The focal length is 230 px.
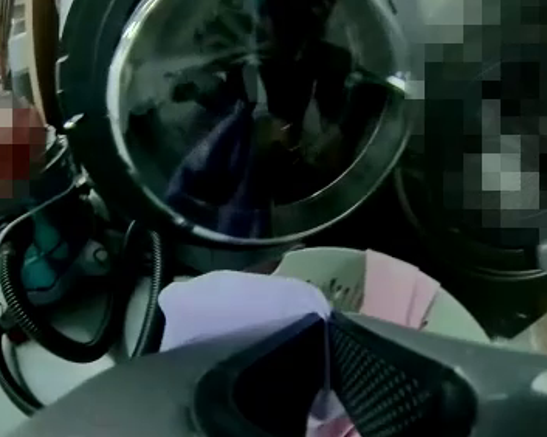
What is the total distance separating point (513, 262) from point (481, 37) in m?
0.46

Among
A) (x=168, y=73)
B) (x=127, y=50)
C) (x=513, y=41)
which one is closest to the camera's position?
(x=127, y=50)

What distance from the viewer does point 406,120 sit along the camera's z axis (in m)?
0.19

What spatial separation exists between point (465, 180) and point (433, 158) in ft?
0.29

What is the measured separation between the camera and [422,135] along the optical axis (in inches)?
13.69

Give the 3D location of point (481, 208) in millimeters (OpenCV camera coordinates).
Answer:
(415, -13, 359)

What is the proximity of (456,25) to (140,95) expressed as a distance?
422mm

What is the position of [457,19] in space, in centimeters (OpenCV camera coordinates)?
(26.3, -30.1, 20.8)

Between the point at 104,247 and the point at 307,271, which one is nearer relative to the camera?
the point at 307,271

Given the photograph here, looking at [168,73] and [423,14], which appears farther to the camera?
[423,14]

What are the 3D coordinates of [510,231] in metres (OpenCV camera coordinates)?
(0.481, 0.039, 0.334)

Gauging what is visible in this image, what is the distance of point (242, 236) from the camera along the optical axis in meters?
0.25

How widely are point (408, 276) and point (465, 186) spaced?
0.811 feet

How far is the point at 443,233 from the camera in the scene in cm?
41.1

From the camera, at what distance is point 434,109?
311 mm

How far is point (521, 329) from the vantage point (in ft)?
1.23

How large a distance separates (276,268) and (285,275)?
1.9cm

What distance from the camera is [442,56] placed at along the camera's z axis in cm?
25.7

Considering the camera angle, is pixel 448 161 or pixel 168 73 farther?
pixel 448 161

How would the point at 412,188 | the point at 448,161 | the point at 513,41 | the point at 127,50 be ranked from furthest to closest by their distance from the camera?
the point at 412,188, the point at 448,161, the point at 513,41, the point at 127,50

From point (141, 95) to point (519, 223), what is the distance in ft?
2.04

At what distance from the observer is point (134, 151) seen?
6.62 inches

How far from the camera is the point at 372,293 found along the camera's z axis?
0.34m
